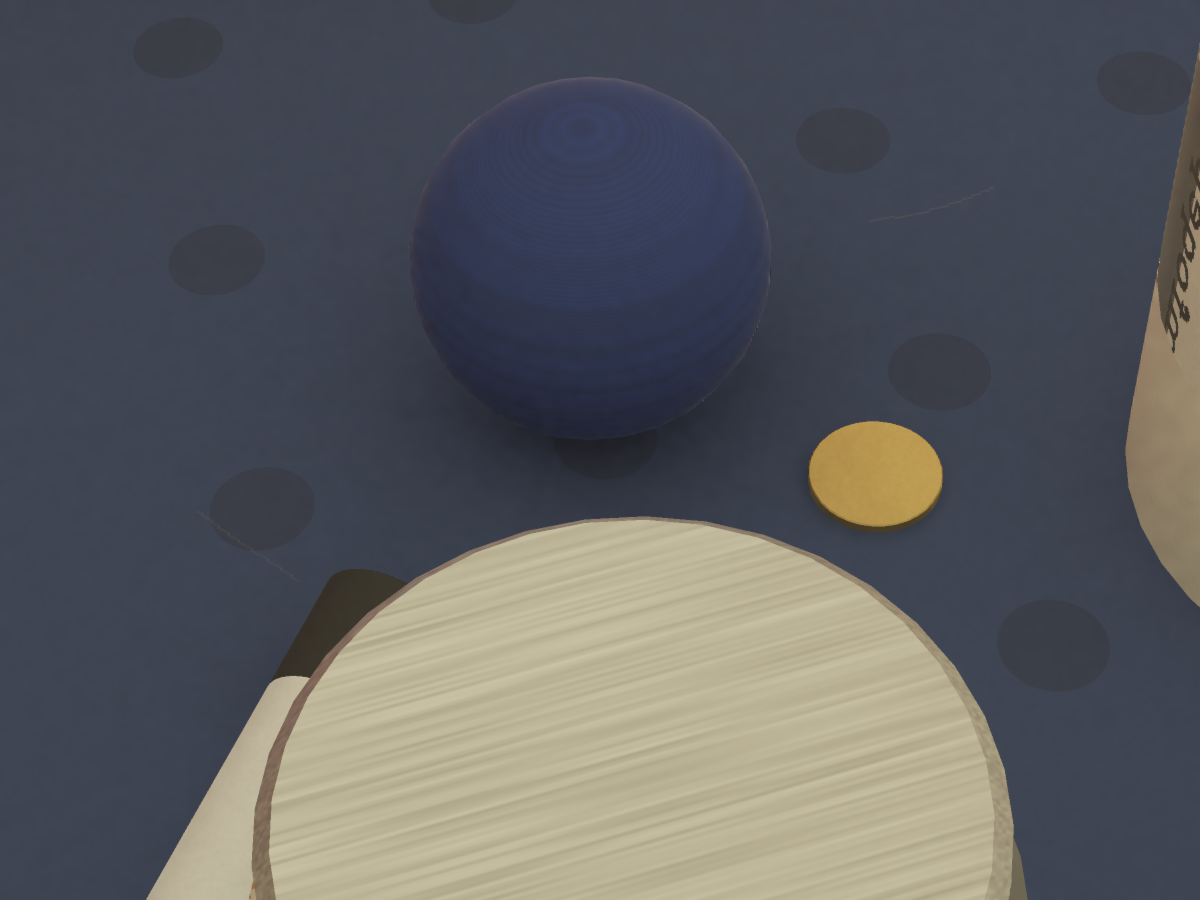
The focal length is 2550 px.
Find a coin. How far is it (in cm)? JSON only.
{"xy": [875, 477], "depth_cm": 40.4}
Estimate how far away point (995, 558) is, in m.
0.40
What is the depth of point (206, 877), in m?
0.34
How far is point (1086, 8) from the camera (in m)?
0.47
